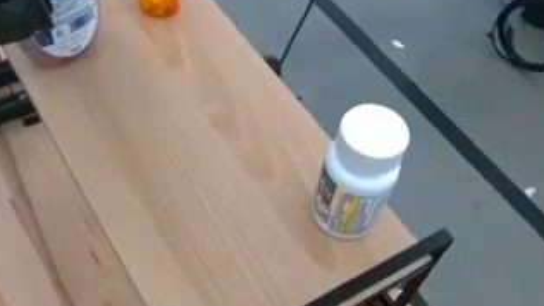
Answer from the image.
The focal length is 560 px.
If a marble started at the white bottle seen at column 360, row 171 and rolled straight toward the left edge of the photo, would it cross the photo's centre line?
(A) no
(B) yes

(B)

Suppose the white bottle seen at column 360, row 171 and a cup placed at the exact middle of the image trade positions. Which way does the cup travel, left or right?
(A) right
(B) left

(A)

